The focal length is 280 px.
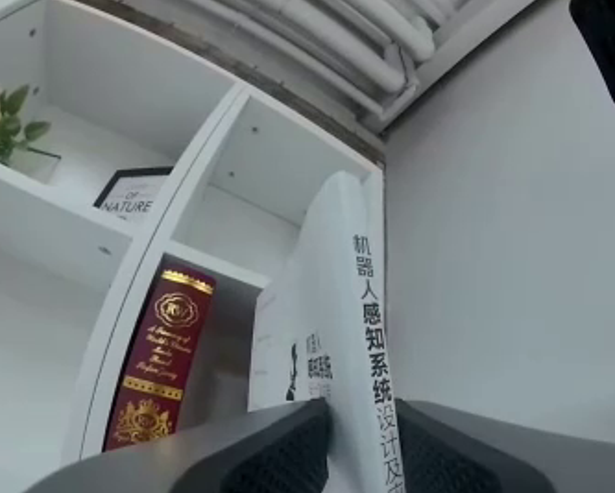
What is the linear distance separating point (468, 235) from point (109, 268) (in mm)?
763

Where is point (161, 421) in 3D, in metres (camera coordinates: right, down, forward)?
(-0.118, 0.134, 0.188)

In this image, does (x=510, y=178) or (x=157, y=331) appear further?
(x=510, y=178)

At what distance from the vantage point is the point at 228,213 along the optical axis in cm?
60.4

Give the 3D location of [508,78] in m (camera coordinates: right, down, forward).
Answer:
(0.661, -0.593, 0.724)

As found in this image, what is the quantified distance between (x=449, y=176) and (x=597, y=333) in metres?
0.629

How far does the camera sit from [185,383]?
213 millimetres

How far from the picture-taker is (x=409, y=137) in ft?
3.655

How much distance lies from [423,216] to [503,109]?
440 millimetres

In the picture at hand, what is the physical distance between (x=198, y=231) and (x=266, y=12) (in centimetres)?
83.0

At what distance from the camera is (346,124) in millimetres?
1170

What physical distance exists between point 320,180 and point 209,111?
245mm

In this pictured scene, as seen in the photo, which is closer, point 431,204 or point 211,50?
point 431,204

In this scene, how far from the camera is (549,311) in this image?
0.417m

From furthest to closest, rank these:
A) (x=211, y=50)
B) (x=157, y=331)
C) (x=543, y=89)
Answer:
(x=211, y=50) → (x=543, y=89) → (x=157, y=331)

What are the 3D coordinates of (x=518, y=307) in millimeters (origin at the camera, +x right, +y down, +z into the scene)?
(443, 129, 481)

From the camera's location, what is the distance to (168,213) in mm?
283

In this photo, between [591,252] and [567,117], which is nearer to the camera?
[591,252]

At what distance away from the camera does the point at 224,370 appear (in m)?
0.448

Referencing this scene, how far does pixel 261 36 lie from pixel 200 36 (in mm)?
271

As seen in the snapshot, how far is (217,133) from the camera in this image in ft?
1.188

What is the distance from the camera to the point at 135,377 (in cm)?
19.5

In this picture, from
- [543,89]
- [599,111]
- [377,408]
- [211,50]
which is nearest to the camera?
[377,408]
